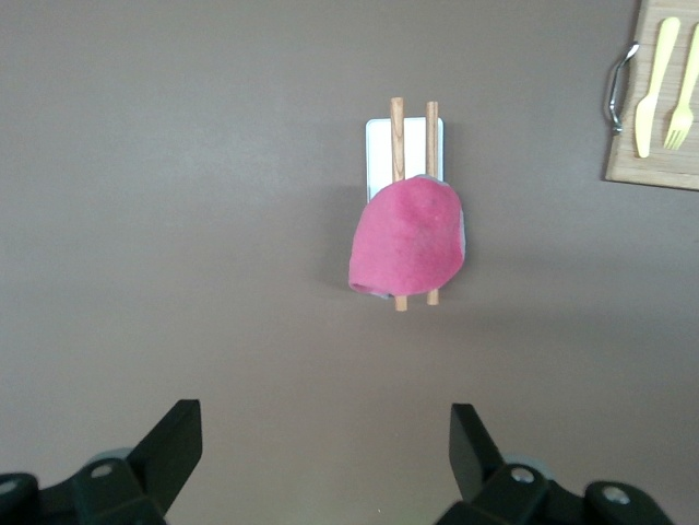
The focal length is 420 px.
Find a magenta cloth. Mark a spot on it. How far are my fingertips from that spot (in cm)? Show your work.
Where the fingertips would meet: at (326, 427), depth ≈ 16.4 cm
Magenta cloth: at (409, 246), depth ≈ 49.2 cm
Ahead = object depth − fingertip depth = 49.2 − 16.4 = 32.8 cm
Right of the fingertips ≈ 7.5 cm
Down from the fingertips ≈ -8.6 cm
Distance = √(ahead² + right² + down²) = √(32.8² + 7.5² + (-8.6)²) = 34.7 cm
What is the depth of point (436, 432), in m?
0.663
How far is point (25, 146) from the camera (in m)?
0.623
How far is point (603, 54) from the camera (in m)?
0.566
